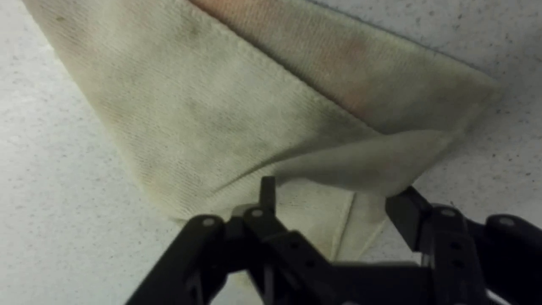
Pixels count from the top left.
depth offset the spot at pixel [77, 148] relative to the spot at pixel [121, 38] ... 46 millimeters
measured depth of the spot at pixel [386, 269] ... 94 millimeters
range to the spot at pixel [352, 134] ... 175 millimeters
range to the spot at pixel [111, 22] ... 153 millimeters
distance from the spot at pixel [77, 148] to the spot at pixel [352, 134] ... 173 millimeters
